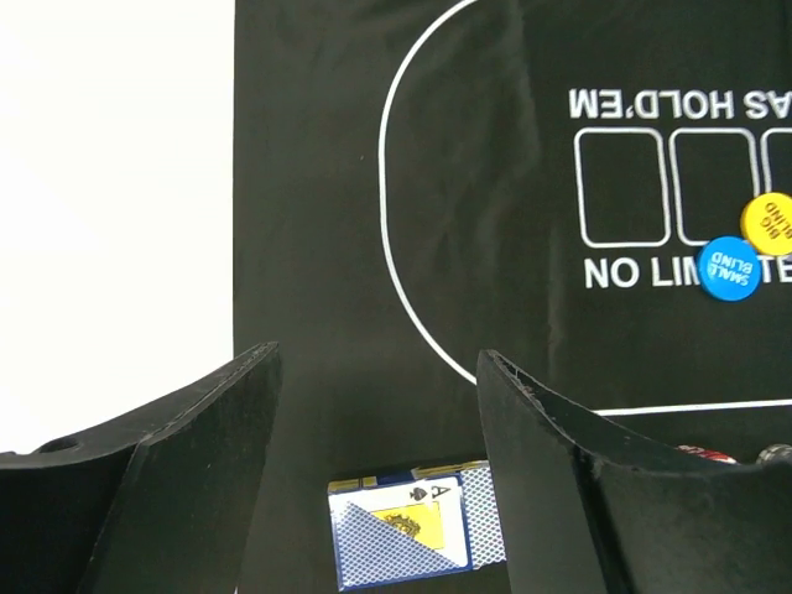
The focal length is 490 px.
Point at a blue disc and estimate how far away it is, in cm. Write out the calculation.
Location: (730, 266)
Edges: (728, 236), (728, 301)
Size in pixels = 301 - 236 = 65 px
Physical size: about 5.1 cm
Distance from the camera = focal length * physical size / size in pixels = 490 * 5.1 / 65 = 38.4 cm
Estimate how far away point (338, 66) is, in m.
0.366
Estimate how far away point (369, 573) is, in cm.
31.7
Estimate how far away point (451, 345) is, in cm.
35.5
